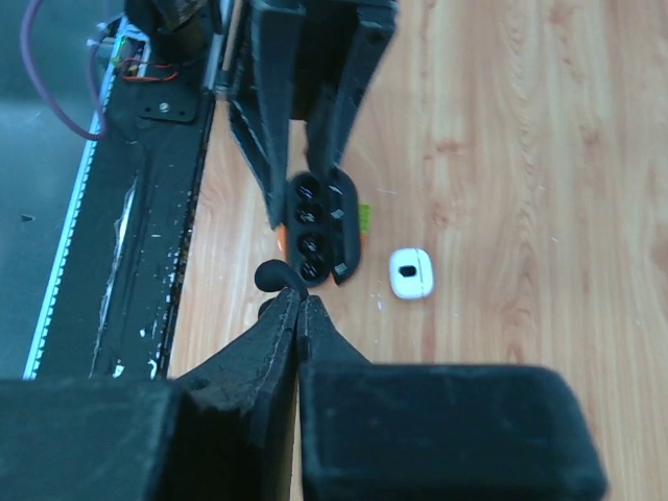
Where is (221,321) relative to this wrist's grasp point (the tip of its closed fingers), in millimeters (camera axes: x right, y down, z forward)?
(-107, 58, 318)

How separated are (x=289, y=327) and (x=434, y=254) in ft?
1.355

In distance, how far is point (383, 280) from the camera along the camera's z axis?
1.621 feet

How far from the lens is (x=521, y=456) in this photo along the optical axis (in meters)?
0.031

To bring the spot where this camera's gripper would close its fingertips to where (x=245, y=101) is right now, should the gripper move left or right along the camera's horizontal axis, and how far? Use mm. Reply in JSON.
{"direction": "left", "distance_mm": 41}

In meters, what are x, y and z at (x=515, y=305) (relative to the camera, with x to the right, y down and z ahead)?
(0.199, 0.060, 0.499)

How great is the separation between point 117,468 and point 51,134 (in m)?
0.585

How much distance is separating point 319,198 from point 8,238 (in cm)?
40.5

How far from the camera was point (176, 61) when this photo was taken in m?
0.522

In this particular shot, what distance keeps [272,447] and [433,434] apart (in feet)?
0.157

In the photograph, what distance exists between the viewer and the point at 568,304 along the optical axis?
0.504 metres

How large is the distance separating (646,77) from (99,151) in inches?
27.28

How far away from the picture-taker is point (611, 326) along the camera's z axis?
502mm

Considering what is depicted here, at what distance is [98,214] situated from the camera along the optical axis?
482 millimetres

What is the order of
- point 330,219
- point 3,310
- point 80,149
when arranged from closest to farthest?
1. point 330,219
2. point 3,310
3. point 80,149

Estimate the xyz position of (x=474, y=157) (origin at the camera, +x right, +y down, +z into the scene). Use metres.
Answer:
(0.168, -0.112, 0.542)

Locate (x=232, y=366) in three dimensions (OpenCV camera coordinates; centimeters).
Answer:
(-2.0, 2.2, 8.6)

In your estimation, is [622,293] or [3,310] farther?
[622,293]

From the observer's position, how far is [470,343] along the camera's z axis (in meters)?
0.483

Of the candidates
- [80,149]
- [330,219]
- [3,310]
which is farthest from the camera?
[80,149]

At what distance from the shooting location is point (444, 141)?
1.787 feet

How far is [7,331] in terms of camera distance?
443 millimetres

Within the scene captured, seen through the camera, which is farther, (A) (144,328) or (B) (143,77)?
(B) (143,77)

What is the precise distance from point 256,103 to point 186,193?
10.53 inches

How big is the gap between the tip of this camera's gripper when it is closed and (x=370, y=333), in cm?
33.9

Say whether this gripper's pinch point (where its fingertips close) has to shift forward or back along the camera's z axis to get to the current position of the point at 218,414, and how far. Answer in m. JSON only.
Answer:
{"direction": "back", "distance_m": 0.105}
